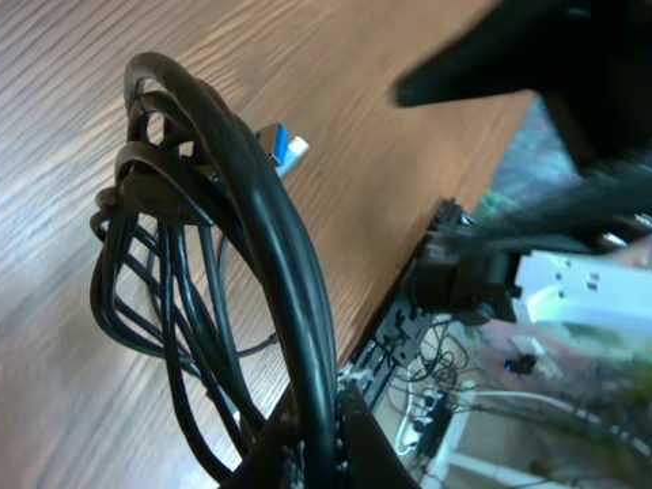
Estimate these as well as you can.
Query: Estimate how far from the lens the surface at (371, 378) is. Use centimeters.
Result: The surface at (371, 378) sits about 52.4 cm away.
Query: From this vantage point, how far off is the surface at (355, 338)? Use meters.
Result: It's 0.538 m away.
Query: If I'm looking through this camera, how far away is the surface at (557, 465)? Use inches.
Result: Close to 69.1 in.
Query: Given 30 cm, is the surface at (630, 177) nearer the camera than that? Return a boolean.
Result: True
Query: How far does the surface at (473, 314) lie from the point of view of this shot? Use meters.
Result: Depth: 0.457 m.
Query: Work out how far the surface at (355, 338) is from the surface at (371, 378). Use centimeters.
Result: Somewhere around 5.0 cm.
